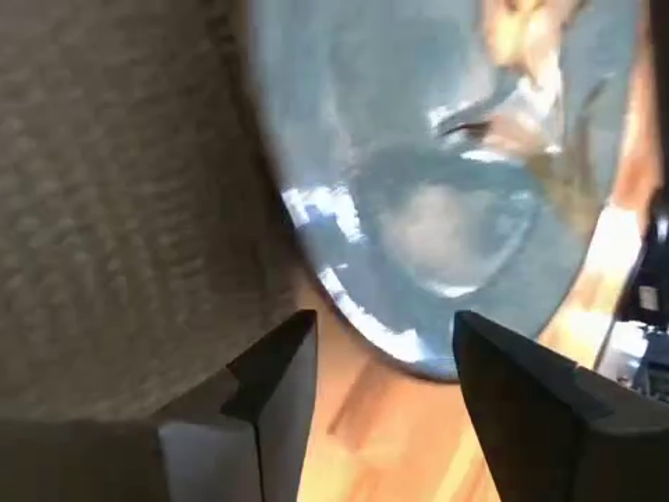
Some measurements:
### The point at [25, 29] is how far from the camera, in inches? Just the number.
3.0

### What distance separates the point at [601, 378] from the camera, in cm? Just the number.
7.0

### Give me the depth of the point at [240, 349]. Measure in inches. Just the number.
4.4

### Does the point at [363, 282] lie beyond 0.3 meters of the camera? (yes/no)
No.

